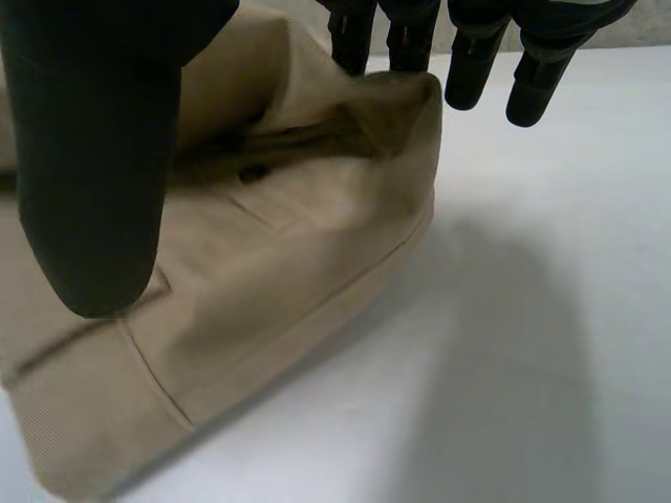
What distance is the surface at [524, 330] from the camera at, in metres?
Approximately 0.273 metres.
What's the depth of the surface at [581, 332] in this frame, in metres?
About 0.265 metres.
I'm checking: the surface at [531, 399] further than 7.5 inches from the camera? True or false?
True.
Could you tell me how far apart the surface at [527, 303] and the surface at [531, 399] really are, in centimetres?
That's roughly 7.1 centimetres.
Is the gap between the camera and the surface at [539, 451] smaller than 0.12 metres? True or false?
False.
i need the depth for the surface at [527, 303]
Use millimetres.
I'd estimate 287 millimetres.
